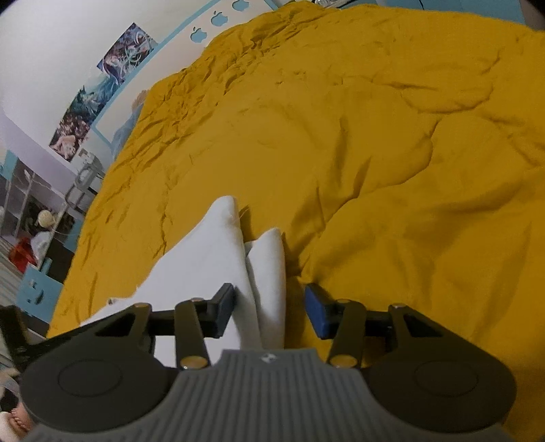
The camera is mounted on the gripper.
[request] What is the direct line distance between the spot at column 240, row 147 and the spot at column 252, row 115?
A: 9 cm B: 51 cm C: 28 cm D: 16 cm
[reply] A: 9 cm
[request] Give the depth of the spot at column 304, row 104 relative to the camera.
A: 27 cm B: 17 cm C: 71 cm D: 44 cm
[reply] A: 27 cm
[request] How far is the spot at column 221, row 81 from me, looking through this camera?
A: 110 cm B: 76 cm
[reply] B: 76 cm
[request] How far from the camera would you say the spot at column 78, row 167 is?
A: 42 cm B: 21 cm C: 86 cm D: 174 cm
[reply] D: 174 cm
